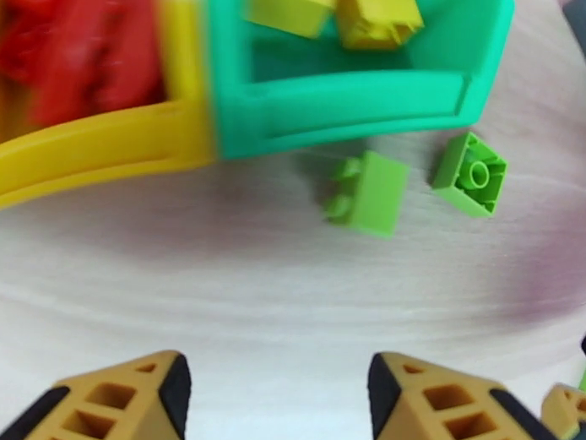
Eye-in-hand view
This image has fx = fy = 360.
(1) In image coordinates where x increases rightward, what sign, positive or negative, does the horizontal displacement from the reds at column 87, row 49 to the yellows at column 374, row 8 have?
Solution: positive
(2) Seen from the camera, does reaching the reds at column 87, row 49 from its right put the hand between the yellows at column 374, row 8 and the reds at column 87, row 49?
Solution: yes
